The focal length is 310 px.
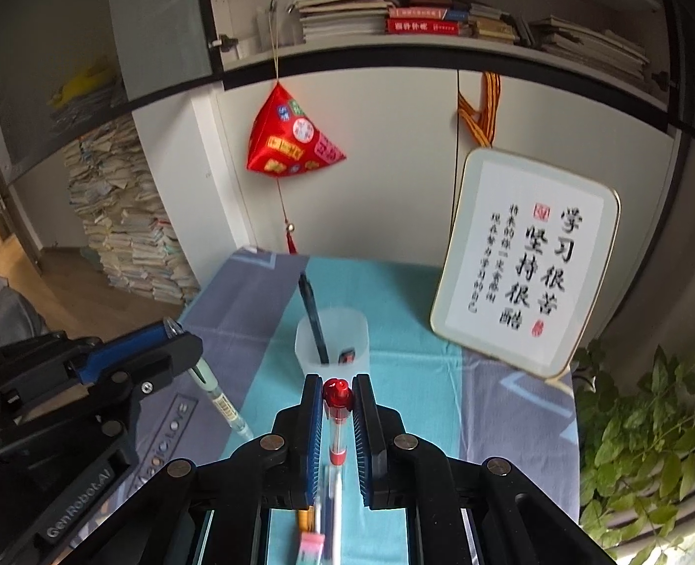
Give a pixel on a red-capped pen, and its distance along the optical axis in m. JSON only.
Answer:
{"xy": [337, 412], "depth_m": 0.112}

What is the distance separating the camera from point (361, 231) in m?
0.725

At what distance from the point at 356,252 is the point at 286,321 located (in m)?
0.385

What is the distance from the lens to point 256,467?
2.49 inches

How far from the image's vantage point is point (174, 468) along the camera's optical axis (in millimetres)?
58

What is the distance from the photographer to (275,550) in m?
0.199

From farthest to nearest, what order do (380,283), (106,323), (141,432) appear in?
(106,323) > (380,283) > (141,432)

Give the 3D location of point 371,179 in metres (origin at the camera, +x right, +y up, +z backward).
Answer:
(0.052, 0.223, -0.631)

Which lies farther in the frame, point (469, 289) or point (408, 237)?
point (408, 237)

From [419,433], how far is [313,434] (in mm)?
254

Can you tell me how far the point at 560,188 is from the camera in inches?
10.42

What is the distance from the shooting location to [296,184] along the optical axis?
2.253ft

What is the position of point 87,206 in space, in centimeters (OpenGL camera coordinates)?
(-121.5, 39.0, -102.2)

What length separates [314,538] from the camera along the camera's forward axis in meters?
0.198

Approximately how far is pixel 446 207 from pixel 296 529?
628 millimetres

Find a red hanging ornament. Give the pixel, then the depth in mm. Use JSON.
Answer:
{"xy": [291, 139], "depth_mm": 507}

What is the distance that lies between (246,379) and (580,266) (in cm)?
42.4

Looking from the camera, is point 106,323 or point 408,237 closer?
point 408,237

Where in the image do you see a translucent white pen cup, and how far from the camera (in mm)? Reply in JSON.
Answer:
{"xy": [331, 342], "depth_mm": 307}

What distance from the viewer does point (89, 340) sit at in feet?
0.352

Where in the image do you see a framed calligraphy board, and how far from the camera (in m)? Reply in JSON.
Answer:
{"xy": [527, 268], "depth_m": 0.305}

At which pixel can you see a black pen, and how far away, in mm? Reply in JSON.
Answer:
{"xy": [311, 313], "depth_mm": 293}

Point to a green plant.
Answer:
(660, 436)
